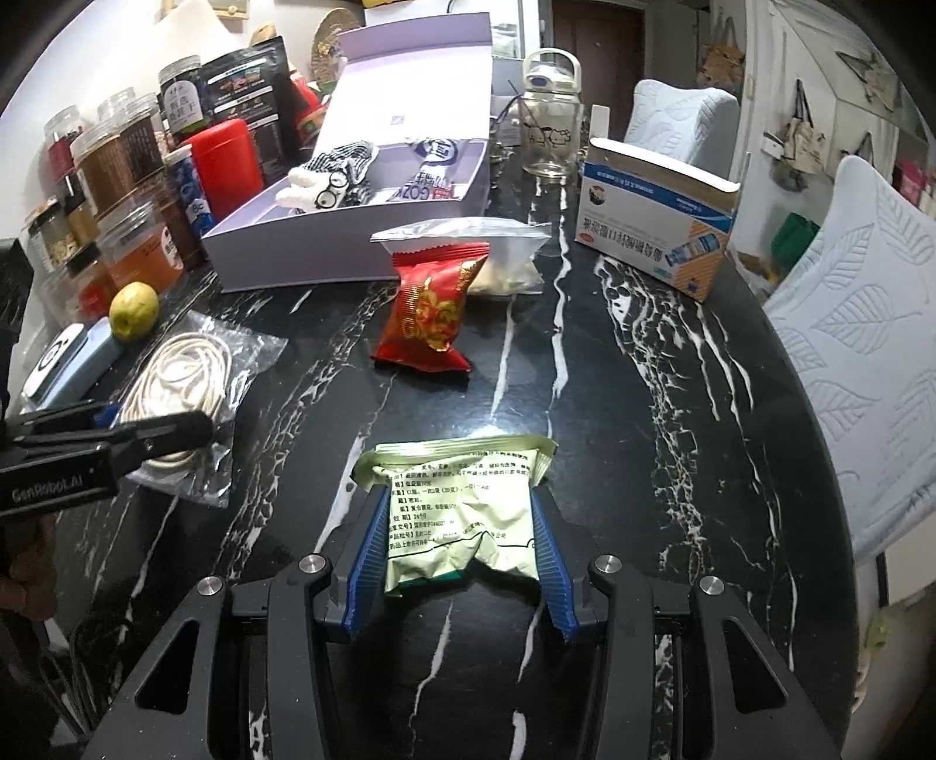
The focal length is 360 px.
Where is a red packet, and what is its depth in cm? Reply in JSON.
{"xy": [420, 331], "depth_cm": 16.5}
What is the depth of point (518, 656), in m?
0.10
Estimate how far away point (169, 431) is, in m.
0.12
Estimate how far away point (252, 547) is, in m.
0.13
